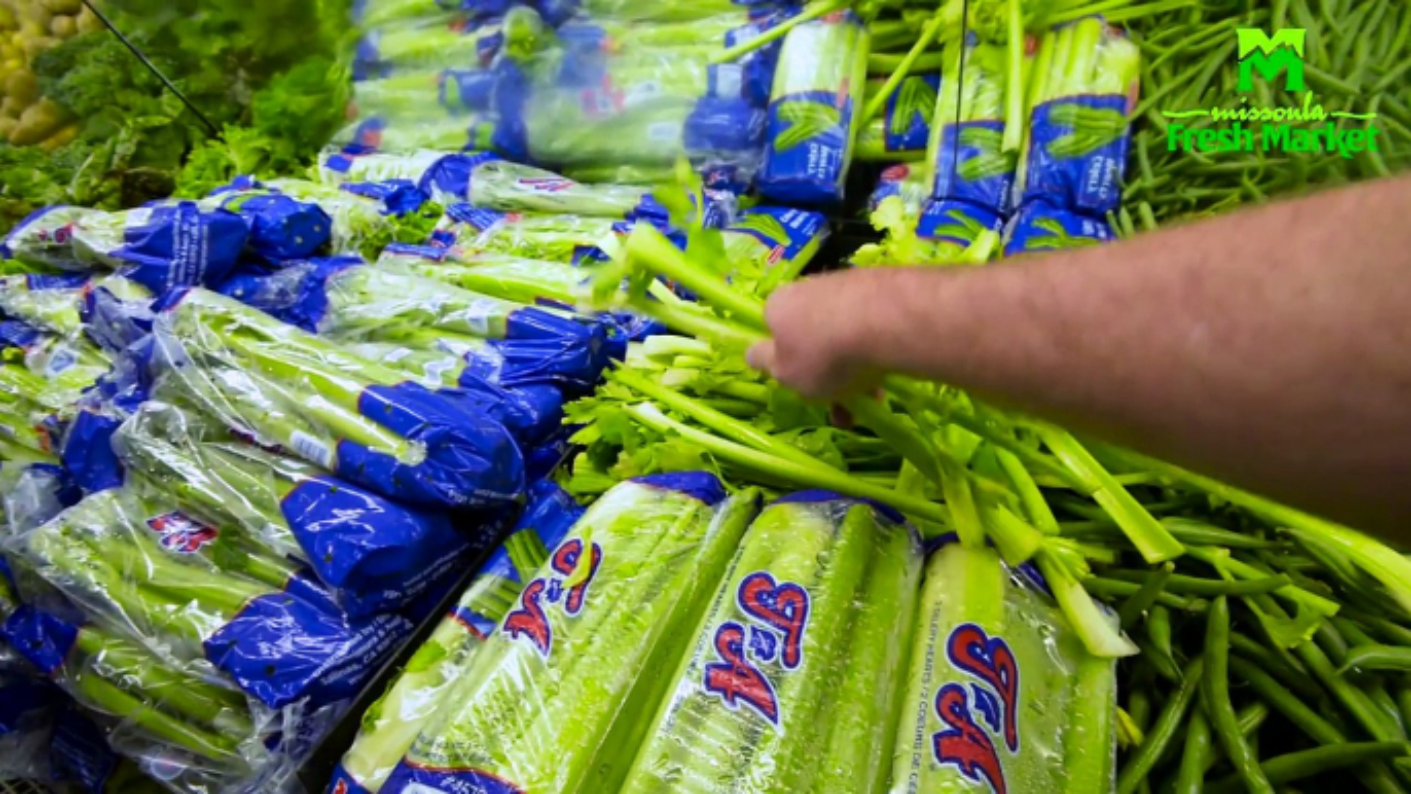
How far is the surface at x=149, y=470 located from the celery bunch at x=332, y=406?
Around 173 millimetres
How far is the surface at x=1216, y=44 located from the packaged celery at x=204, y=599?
Around 1025 millimetres
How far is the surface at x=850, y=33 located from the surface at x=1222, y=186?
Around 409 millimetres
